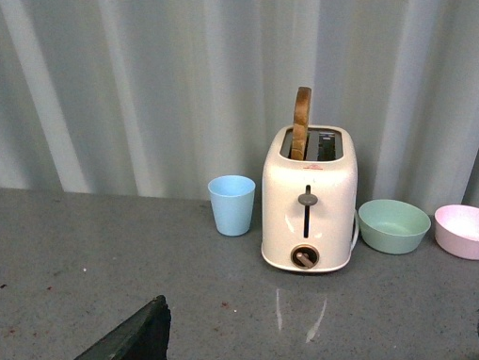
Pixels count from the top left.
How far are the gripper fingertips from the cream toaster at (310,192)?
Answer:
Roughly 0.377 m.
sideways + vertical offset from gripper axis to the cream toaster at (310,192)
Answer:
Right 0.018 m, down 0.125 m.
